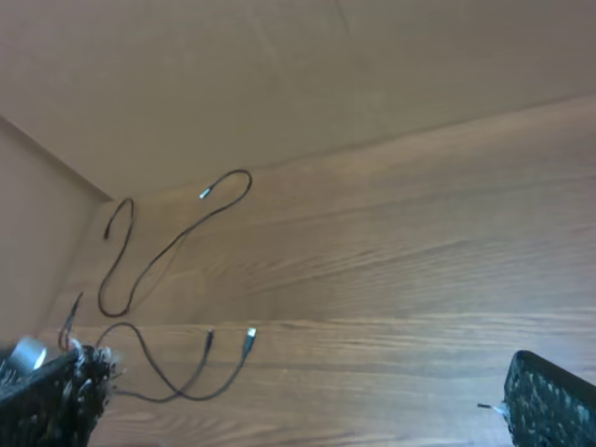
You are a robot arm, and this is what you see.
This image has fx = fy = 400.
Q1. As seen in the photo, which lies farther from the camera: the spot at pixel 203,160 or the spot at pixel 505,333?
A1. The spot at pixel 203,160 sits farther back.

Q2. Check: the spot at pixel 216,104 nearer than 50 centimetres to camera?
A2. No.

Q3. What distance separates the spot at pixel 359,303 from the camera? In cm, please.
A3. I'd estimate 64.9 centimetres.

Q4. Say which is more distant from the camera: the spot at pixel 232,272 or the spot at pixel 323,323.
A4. The spot at pixel 232,272 is the more distant one.

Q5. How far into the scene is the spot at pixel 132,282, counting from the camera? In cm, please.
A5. The depth is 93.5 centimetres.

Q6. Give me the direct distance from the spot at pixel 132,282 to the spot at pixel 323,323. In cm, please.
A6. Close to 50.5 centimetres.

